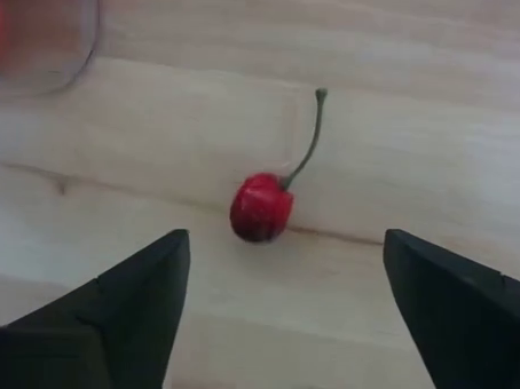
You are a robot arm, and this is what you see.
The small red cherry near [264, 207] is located 0.7 inches from the end effector's fingertips.
